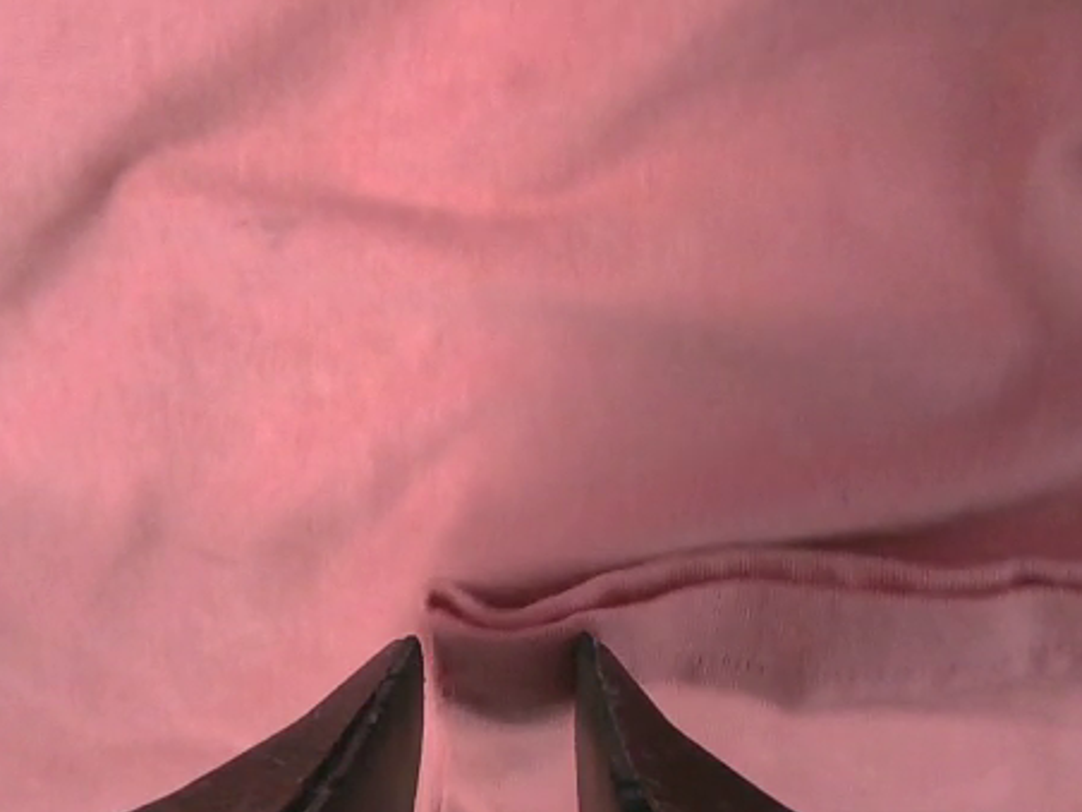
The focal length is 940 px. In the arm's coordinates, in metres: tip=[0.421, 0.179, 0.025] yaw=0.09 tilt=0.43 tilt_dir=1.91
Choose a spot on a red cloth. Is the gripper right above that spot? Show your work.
Red cloth: at (800, 336)
Spot straight below the gripper: (498, 652)
Gap right in the image ≈ 0.043 m
Gap up in the image ≈ 0.050 m
Image right, in the arm's axes = (cos(yaw), sin(yaw)) = (cos(0.09), sin(0.09)) = (0.996, 0.090)
Image up, in the arm's axes = (-sin(yaw), cos(yaw)) = (-0.090, 0.996)
Move = gap right × image right + gap up × image up = 0.043 × (0.996, 0.090) + 0.050 × (-0.090, 0.996) = (0.038, 0.054) m
Target = tip + move = (0.421, 0.179) + (0.038, 0.054) = (0.459, 0.233) m
Distance to move = √(0.038² + 0.054²) = 0.066 m
Lined up (within 0.02 m)? 0.066 ≥ 0.02, so no
